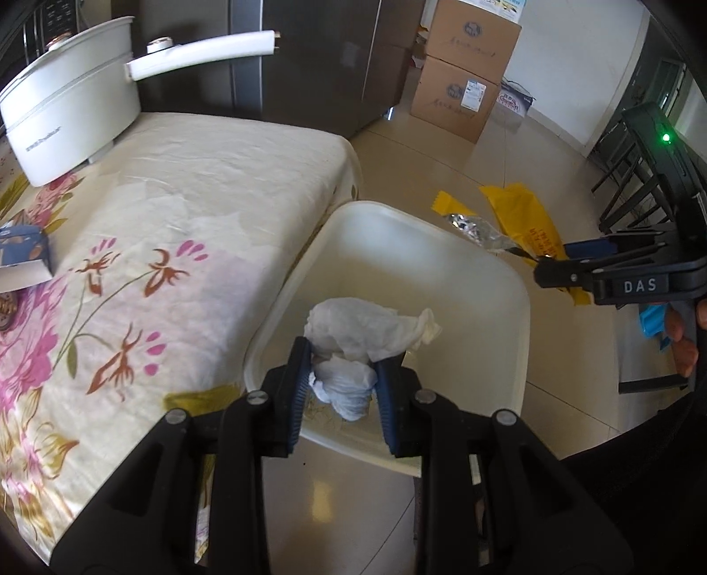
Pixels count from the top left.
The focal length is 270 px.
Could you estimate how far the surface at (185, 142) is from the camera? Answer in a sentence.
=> Seen from the camera, the surface at (185, 142) lies at a depth of 0.230 m.
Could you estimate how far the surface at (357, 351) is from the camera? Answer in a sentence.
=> Seen from the camera, the surface at (357, 351) lies at a depth of 0.115 m.
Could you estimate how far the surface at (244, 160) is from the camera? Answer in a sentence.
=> Seen from the camera, the surface at (244, 160) lies at a depth of 0.214 m.
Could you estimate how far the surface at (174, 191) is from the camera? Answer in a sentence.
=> Seen from the camera, the surface at (174, 191) lies at a depth of 0.187 m.
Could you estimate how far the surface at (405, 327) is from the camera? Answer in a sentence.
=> Seen from the camera, the surface at (405, 327) lies at a depth of 0.119 m.
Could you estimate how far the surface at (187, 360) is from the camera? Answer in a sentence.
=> Seen from the camera, the surface at (187, 360) lies at a depth of 0.120 m.
